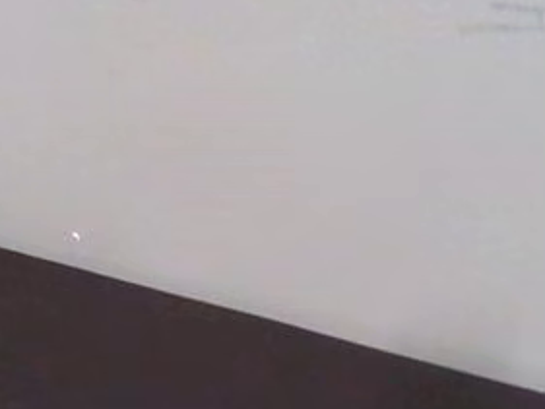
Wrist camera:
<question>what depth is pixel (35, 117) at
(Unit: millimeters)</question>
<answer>Approximately 389 mm.</answer>
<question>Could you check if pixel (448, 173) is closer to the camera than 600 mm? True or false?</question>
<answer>true</answer>
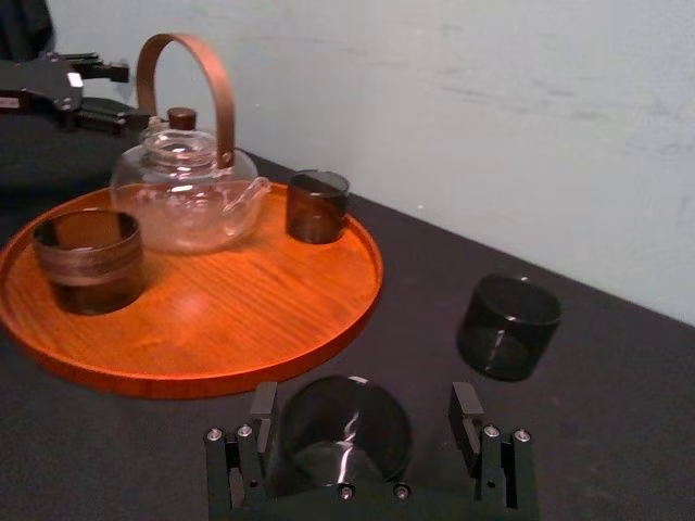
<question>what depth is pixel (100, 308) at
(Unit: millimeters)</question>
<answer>Approximately 321 mm.</answer>
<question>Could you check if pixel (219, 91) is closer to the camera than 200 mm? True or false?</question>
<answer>false</answer>
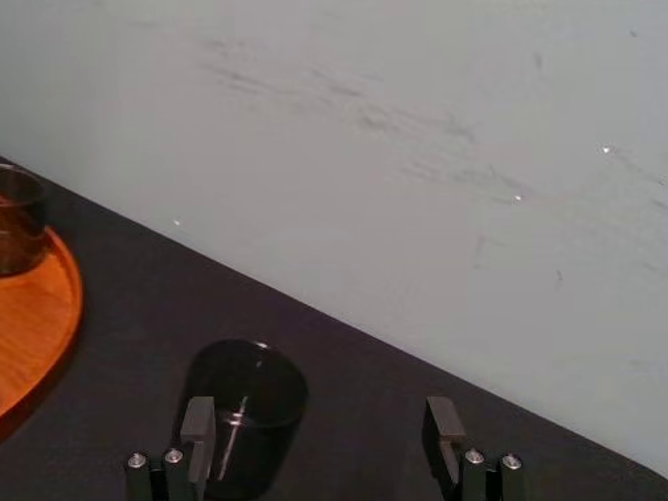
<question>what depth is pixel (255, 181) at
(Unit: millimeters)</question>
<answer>Approximately 462 mm.</answer>
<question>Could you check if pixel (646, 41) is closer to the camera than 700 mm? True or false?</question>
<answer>true</answer>
